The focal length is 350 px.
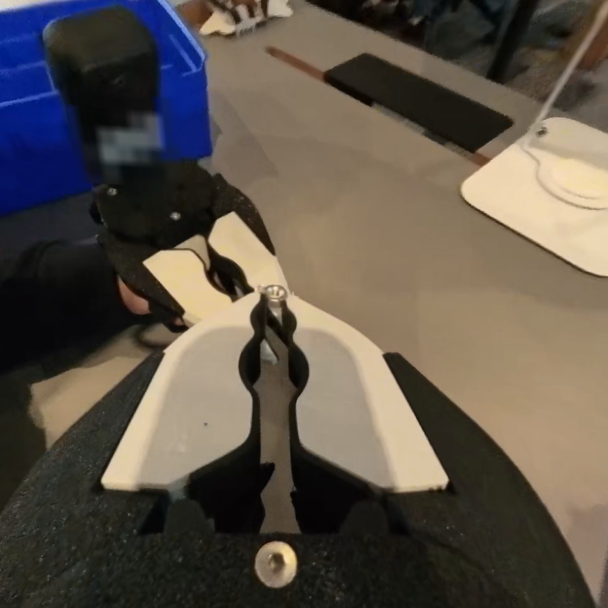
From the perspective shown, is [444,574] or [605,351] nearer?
[444,574]

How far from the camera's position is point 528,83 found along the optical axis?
1.917m

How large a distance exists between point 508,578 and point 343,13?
2.833m

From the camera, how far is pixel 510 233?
0.370 m

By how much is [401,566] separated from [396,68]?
2.116 ft

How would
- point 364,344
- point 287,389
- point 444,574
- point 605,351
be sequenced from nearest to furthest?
point 444,574 → point 364,344 → point 287,389 → point 605,351

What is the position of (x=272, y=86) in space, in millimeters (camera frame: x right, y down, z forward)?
(-48, -307, 513)

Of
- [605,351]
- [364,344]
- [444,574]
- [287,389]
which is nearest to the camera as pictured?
[444,574]

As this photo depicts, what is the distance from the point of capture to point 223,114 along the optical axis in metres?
0.469

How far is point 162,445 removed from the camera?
0.215 ft

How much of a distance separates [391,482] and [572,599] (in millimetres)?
27

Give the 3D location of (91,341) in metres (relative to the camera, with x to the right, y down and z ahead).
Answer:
(-0.180, 0.032, 0.275)

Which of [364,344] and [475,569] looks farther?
[364,344]

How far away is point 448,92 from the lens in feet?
1.701

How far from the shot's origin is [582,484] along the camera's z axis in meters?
0.240

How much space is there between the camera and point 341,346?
98 mm

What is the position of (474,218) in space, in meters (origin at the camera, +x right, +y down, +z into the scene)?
(0.173, -0.086, 0.380)

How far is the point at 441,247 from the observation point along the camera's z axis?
0.355m

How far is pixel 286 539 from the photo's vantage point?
49 mm

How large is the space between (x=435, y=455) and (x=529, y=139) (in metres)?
0.482

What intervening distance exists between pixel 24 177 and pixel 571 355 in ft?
1.698

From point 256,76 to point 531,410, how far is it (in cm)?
54.3

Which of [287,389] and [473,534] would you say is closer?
[473,534]
